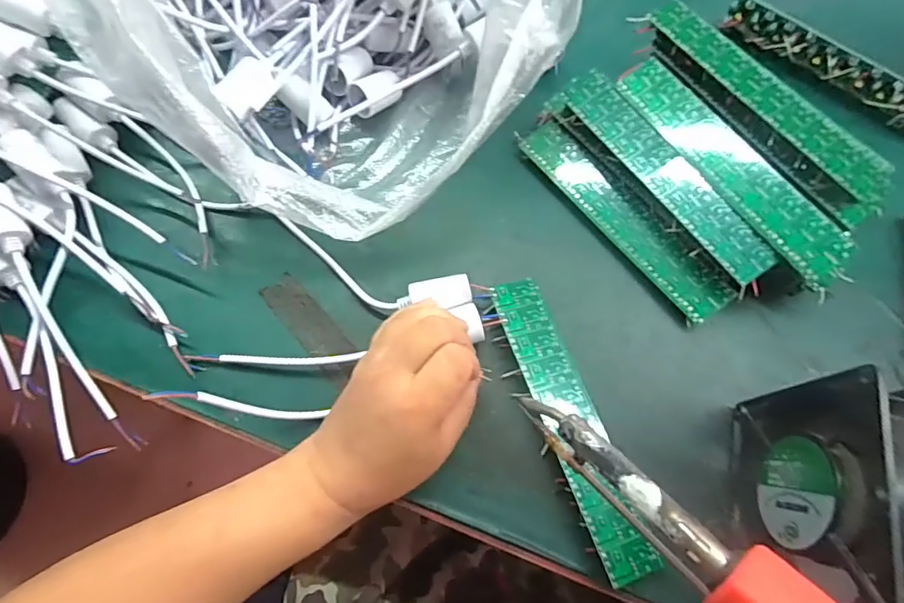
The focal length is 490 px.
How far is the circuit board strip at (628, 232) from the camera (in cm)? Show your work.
Opposite edges: (536, 127), (718, 312)
Physical size: about 21.0 cm
Size in the image = sqrt((718 - 536)^2 + (312 - 127)^2) = 260 px
Distance = focal length * physical size / size in the image = 490 * 21.0 / 260 = 39.6 cm
